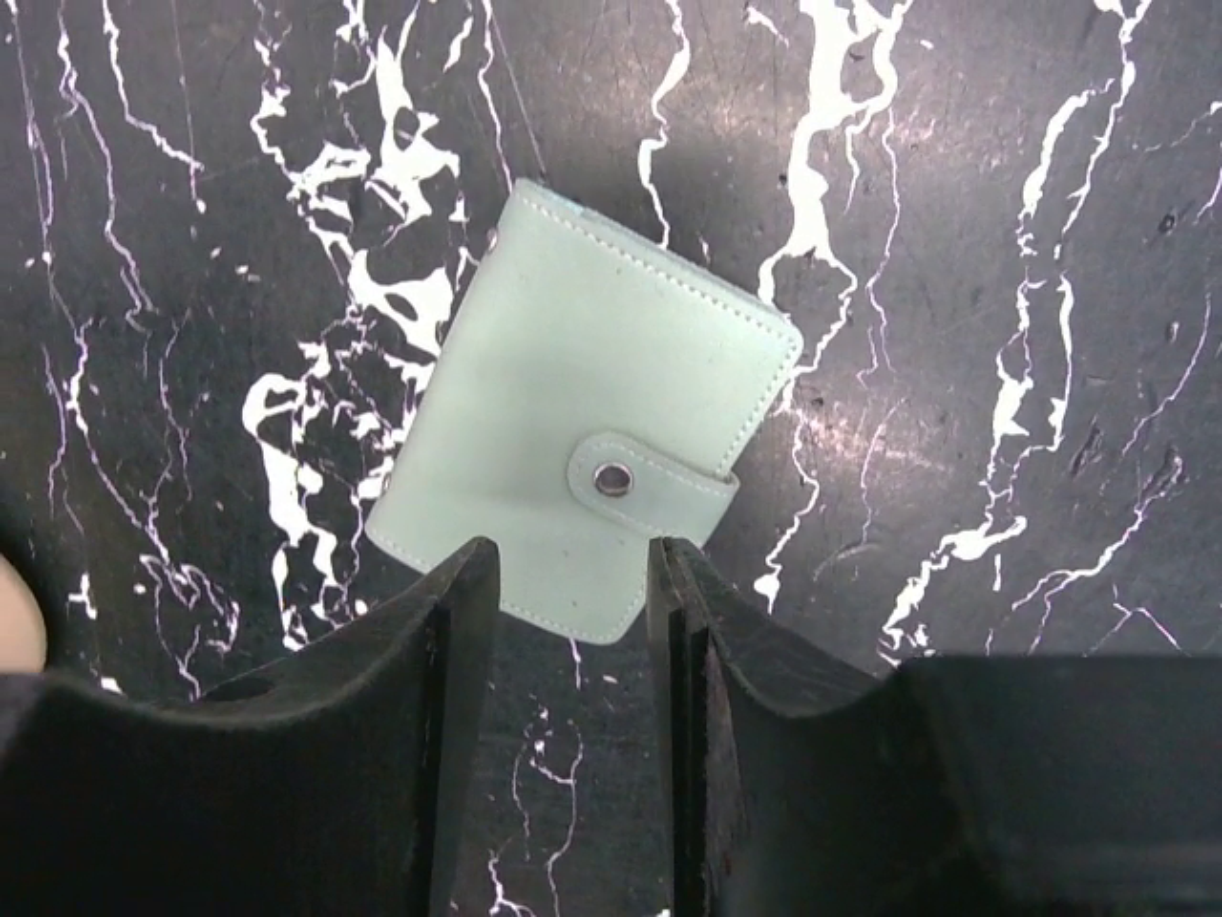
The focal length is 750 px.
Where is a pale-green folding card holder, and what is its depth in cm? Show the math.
Pixel: (604, 383)
Endpoints: (502, 603), (665, 251)
Size in pixels = √((665 − 502)² + (603 − 251)²) = 388 px
Actual size ≈ 10.4 cm
Depth = focal length × actual size / size in pixels = 750 × 10.4 / 388 = 20.1 cm
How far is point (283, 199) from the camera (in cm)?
18.7
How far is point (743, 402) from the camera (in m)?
0.192
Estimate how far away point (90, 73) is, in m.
0.180
